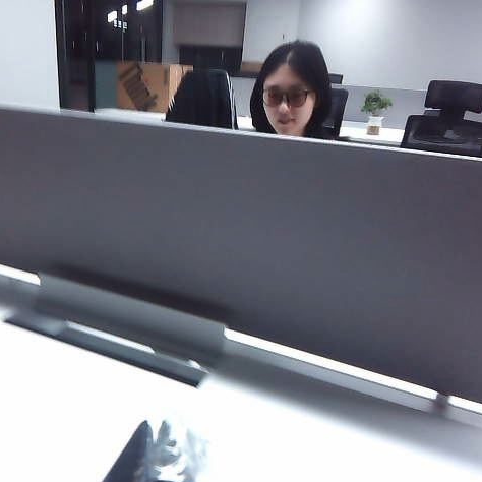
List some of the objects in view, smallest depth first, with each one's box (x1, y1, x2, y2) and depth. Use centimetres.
sunglasses: [263, 86, 310, 107]; 119.7 cm
cardboard box: [117, 61, 193, 113]; 413.0 cm

